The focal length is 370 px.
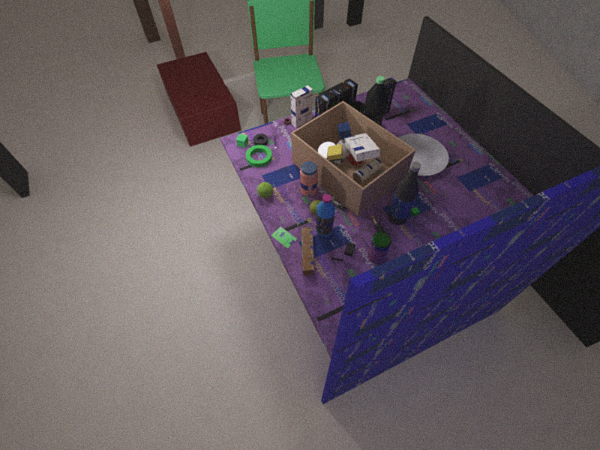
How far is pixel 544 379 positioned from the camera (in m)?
1.836

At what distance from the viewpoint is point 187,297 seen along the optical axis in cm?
209.3

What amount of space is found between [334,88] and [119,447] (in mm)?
1907

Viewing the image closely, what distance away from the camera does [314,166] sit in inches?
56.52

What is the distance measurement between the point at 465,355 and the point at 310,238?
1.151m

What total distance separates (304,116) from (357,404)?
139.9 cm

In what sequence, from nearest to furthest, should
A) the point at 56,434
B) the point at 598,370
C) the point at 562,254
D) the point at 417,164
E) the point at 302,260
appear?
the point at 417,164, the point at 302,260, the point at 562,254, the point at 56,434, the point at 598,370

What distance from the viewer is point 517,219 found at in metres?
0.787

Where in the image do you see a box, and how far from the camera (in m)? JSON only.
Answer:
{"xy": [301, 106], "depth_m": 1.688}

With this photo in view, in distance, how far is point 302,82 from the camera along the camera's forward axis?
244.3 centimetres

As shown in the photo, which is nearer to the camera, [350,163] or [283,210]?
[283,210]

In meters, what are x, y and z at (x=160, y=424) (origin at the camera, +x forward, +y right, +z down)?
(1.738, -0.657, 0.936)

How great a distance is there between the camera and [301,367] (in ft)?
6.150

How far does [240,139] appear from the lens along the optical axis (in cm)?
167.2

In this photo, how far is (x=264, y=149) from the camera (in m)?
1.659

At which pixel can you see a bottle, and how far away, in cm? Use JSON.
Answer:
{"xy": [325, 217], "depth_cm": 131.4}

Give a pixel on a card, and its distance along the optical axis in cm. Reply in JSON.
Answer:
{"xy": [283, 237], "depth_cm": 142.4}

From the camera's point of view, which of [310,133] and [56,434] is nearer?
[310,133]

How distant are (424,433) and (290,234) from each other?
1.142 m

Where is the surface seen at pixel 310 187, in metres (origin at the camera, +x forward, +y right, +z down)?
(1.485, 0.041, -0.149)
